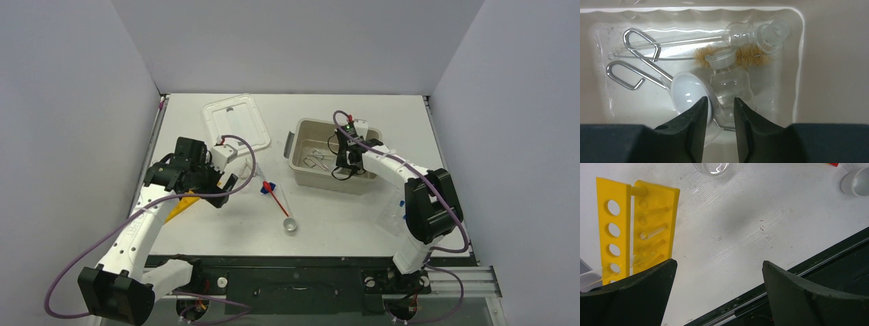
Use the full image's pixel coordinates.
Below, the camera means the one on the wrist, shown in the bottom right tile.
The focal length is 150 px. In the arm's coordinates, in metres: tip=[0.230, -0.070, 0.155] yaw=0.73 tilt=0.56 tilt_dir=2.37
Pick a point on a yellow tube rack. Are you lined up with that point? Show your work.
Yellow tube rack: pixel (638, 227)
Spot straight below the gripper: (725, 230)
Gap right in the picture ~ -0.167 m
Gap up in the picture ~ 0.007 m
Picture right, in the arm's axes = (cos(yaw), sin(yaw)) = (cos(0.73), sin(0.73)) = (0.745, 0.667)
Picture up, in the arm's axes = (-sin(yaw), cos(yaw)) = (-0.667, 0.745)
Move = gap right * picture right + gap up * picture up = -0.167 * (0.745, 0.667) + 0.007 * (-0.667, 0.745) = (-0.129, -0.106) m
Goal = tip + move = (0.230, -0.070) + (-0.129, -0.106) = (0.101, -0.176) m
Distance to move = sqrt((-0.129)**2 + (-0.106)**2) = 0.167 m
Lined up (within 0.02 m)? 0.167 >= 0.02, so no
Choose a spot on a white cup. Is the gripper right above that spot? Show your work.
White cup: pixel (858, 184)
Spot straight below the gripper: (725, 230)
Gap right in the picture ~ 0.220 m
Gap up in the picture ~ 0.085 m
Picture right, in the arm's axes = (cos(yaw), sin(yaw)) = (cos(0.73), sin(0.73)) = (0.745, 0.667)
Picture up, in the arm's axes = (-sin(yaw), cos(yaw)) = (-0.667, 0.745)
Move = gap right * picture right + gap up * picture up = 0.220 * (0.745, 0.667) + 0.085 * (-0.667, 0.745) = (0.107, 0.210) m
Goal = tip + move = (0.230, -0.070) + (0.107, 0.210) = (0.337, 0.140) m
Distance to move = sqrt(0.107**2 + 0.210**2) = 0.236 m
Lined up (within 0.02 m)? 0.236 >= 0.02, so no
